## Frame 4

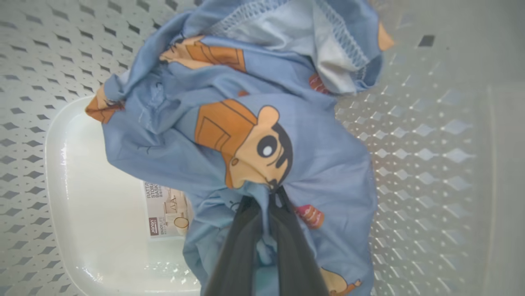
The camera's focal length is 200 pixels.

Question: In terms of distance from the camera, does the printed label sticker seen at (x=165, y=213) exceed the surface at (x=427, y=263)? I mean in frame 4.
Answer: Yep

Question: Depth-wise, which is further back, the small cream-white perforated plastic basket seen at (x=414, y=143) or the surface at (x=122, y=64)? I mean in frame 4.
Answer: The surface at (x=122, y=64)

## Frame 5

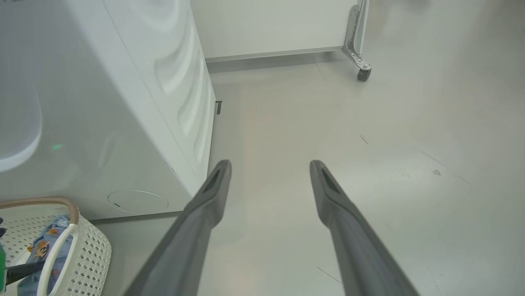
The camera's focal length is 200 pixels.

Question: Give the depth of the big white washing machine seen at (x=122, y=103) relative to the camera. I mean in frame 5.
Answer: 0.229 m

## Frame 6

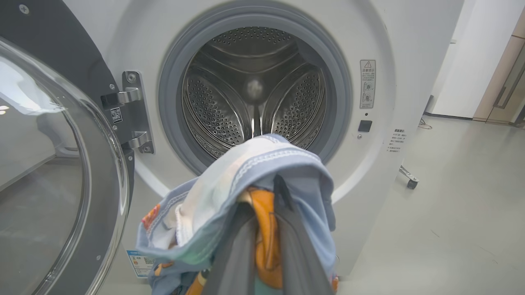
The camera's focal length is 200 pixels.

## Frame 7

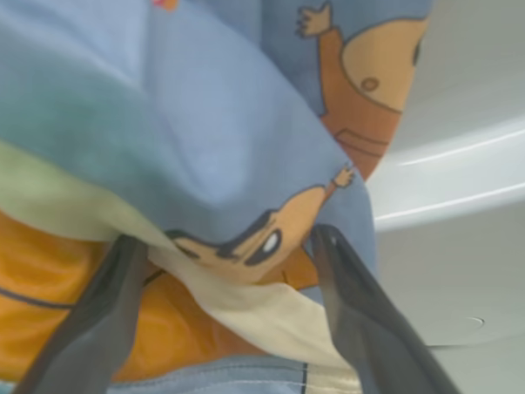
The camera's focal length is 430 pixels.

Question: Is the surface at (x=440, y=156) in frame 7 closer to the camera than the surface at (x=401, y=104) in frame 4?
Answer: Nope

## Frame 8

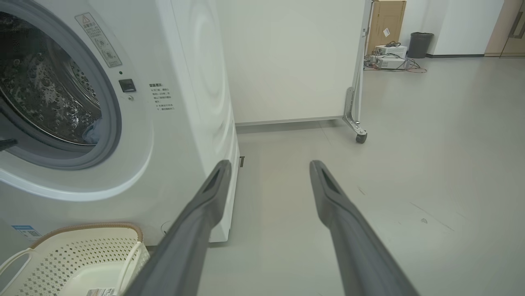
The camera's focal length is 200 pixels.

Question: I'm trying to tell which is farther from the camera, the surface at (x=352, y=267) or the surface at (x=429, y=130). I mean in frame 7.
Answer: The surface at (x=429, y=130)

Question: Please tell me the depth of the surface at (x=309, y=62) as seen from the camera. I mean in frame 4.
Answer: 0.097 m

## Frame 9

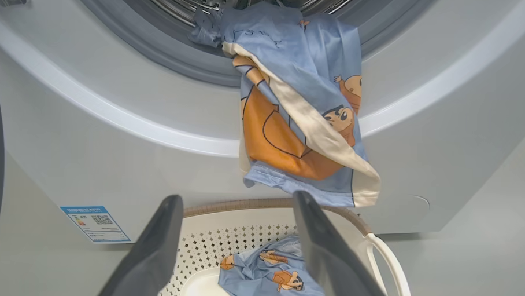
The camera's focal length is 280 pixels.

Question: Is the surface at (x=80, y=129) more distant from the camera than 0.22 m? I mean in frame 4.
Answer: Nope

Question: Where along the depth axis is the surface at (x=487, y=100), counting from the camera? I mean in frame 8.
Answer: 1.340 m

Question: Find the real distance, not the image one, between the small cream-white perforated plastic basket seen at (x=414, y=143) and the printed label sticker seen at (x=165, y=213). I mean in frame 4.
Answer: 0.177 m

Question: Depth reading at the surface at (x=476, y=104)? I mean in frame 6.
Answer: 2.391 m

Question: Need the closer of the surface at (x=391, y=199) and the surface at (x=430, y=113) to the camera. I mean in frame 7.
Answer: The surface at (x=430, y=113)

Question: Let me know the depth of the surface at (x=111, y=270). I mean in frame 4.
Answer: 0.167 m

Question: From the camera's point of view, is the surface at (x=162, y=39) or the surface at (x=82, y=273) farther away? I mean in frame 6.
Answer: The surface at (x=162, y=39)

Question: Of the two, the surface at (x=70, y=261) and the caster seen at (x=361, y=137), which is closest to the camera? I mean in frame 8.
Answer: The surface at (x=70, y=261)

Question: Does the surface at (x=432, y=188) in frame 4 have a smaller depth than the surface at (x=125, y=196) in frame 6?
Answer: Yep

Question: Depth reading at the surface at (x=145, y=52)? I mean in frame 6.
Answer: 0.290 m

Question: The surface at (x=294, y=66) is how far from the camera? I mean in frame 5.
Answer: 0.931 m

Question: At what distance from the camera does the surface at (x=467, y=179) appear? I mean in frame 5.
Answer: 0.498 m

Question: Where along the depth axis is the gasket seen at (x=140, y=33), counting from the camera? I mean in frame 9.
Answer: 0.232 m

